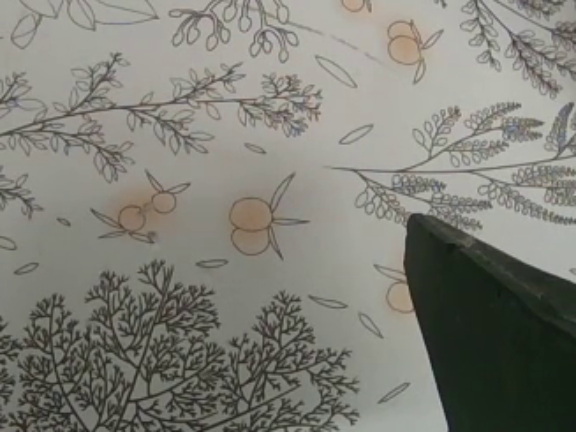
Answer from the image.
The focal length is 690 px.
Q: Please tell me the depth of the surface at [74, 184] as seen from the camera.
(1) 6.4cm
(2) 10.4cm
(3) 17.1cm
(4) 3.9cm
A: (3)
Q: Under 40cm from the camera, the surface at [390, 337]?
(1) Yes
(2) No
A: (1)
Q: Roughly how far is the surface at [83, 57] from the surface at [323, 219] in the actual scene?
(1) 7.7cm
(2) 4.0cm
A: (1)
Q: Give me the range from the camera to the surface at [337, 316].
(1) 18.1cm
(2) 84.8cm
(3) 183.4cm
(4) 39.2cm
A: (1)
Q: depth from camera for the surface at [66, 194]
(1) 3.8cm
(2) 17.0cm
(3) 8.0cm
A: (2)
Q: Please report the distance between the lens and the surface at [323, 219].
(1) 18.5cm
(2) 10.2cm
A: (1)
